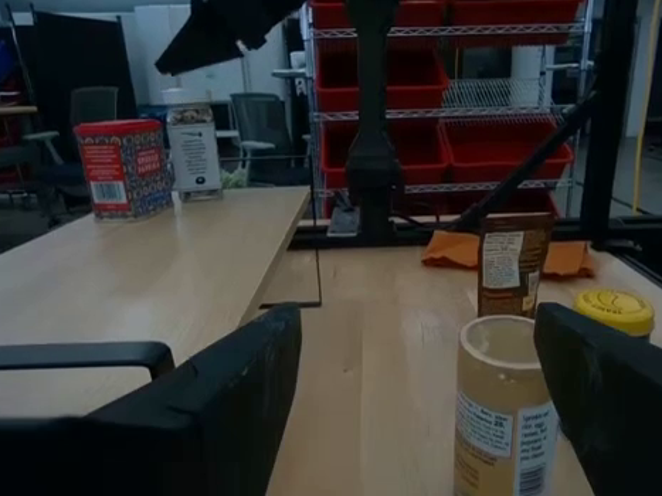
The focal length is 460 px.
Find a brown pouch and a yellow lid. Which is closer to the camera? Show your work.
Brown pouch: at (515, 235), depth: about 46.2 cm
Yellow lid: at (620, 309), depth: about 29.6 cm
Depths: 29.6 < 46.2
Closer: yellow lid
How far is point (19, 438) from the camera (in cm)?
3.4
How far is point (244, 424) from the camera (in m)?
0.07
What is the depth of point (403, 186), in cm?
75.4
